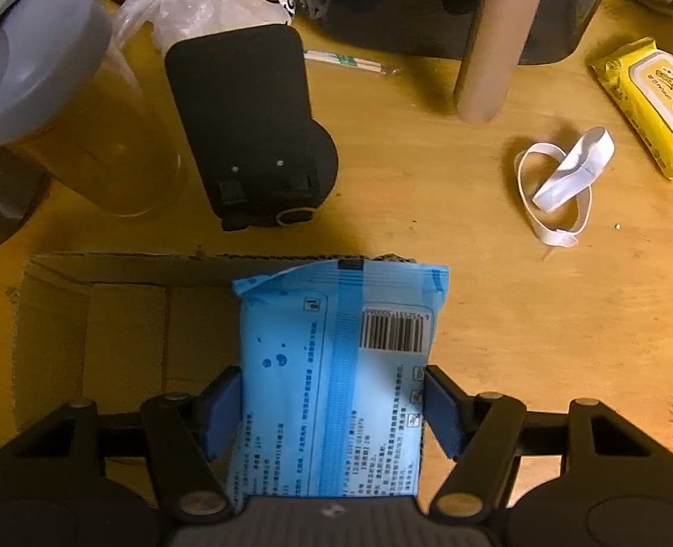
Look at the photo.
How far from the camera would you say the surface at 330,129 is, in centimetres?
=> Approximately 31.0 cm.
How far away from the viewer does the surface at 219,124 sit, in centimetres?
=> 20.7 cm from the camera.
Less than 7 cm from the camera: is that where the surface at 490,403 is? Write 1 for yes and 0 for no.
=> 0
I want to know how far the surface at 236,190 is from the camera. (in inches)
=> About 9.6 in from the camera.
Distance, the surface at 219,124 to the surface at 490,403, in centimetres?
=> Looks like 18.1 cm.
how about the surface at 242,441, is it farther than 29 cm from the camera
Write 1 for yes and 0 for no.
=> 0
